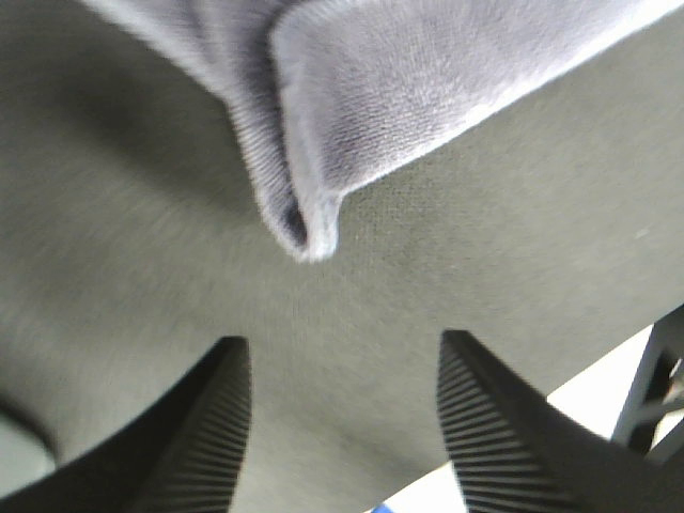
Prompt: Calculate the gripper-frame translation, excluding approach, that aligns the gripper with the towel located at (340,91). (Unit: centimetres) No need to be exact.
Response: right: 0, up: 6

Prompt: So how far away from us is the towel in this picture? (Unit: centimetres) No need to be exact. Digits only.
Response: 16

